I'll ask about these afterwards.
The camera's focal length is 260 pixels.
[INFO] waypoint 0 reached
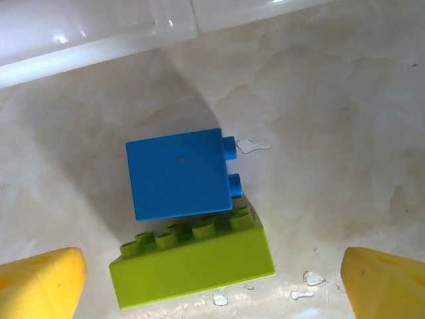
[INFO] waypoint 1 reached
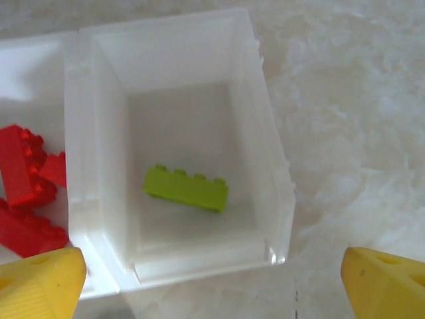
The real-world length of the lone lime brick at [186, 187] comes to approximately 6 cm.
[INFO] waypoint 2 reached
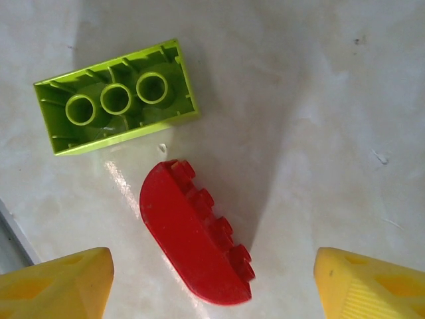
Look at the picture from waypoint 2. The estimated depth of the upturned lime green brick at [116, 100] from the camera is 12 cm.
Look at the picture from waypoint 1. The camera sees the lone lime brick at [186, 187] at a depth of 20 cm.
